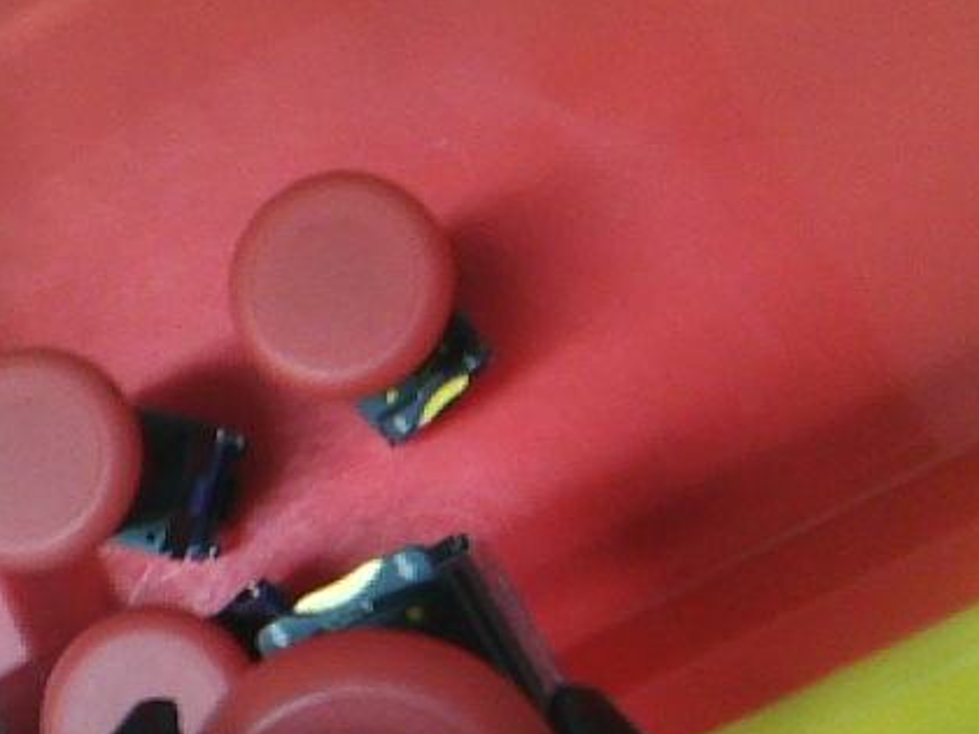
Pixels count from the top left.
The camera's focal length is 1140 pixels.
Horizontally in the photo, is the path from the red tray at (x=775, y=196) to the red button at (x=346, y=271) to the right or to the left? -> left
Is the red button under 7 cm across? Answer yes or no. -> yes
